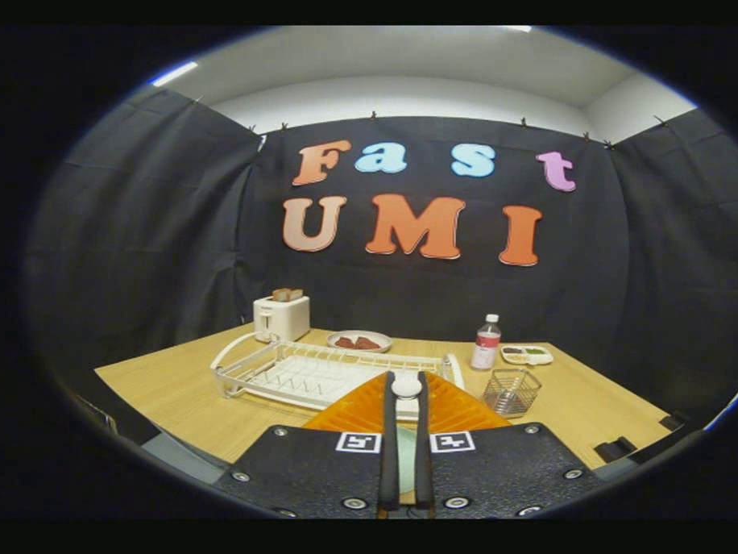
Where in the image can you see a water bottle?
(486,343)

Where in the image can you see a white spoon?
[406,387]

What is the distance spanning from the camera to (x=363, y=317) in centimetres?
93.4

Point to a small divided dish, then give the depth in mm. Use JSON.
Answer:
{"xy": [526, 354], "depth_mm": 647}

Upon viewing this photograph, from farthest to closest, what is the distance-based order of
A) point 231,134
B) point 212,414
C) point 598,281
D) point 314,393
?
1. point 231,134
2. point 598,281
3. point 314,393
4. point 212,414

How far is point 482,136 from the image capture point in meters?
0.84

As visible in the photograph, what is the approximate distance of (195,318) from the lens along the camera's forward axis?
918mm

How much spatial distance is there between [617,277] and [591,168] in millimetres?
549

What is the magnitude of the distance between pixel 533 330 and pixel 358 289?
0.66 metres

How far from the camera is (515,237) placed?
819 millimetres

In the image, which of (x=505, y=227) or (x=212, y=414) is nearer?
(x=212, y=414)

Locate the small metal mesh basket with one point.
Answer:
(511,391)

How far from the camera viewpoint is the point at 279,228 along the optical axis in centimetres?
102.5

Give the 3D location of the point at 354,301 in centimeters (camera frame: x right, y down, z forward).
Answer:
(-5.2, 9.9, 94.3)

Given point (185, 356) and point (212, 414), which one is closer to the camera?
point (212, 414)

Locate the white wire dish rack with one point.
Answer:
(311, 373)

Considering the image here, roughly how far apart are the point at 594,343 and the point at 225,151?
180.2 centimetres

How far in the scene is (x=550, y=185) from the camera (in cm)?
78.1

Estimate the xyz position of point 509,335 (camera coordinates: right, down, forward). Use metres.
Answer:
(0.492, 0.235, 0.816)

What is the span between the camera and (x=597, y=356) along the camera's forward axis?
2.333 ft

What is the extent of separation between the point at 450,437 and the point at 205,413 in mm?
446

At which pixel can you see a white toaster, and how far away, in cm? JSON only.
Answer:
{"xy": [281, 317], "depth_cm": 70.2}

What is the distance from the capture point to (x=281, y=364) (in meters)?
0.58
